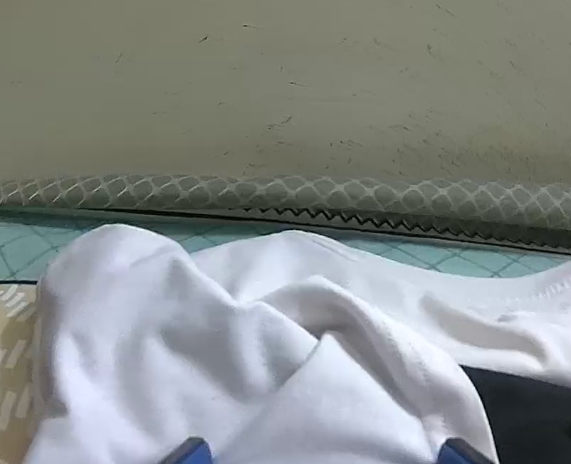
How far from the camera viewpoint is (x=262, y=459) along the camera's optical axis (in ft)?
0.488

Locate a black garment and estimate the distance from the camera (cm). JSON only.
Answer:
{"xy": [547, 430], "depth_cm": 16.8}

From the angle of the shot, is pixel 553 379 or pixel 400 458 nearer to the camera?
pixel 400 458

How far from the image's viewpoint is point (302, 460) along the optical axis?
147 mm

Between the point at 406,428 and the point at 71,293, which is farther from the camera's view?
the point at 71,293

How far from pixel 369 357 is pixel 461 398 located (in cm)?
3.4

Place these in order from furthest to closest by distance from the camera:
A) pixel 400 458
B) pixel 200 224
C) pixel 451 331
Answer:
pixel 200 224
pixel 451 331
pixel 400 458

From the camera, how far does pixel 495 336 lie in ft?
0.761

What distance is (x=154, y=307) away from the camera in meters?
0.192

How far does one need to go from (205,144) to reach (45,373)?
0.213 meters

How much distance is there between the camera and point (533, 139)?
34.8 cm

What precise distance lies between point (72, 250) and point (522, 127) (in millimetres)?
295

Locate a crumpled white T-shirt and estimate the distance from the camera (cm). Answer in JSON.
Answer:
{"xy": [248, 351], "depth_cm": 17.7}

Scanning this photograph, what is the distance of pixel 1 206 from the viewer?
32.3cm

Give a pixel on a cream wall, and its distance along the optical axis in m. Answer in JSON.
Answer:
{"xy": [319, 53], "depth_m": 0.322}

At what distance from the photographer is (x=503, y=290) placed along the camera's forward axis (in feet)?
0.886

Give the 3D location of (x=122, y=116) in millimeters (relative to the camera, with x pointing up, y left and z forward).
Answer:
(79, 107, 339)

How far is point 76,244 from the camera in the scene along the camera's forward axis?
0.226m

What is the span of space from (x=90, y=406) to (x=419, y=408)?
10.5 cm

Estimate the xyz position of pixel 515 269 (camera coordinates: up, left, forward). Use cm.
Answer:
(-1.9, -13.6, 29.8)
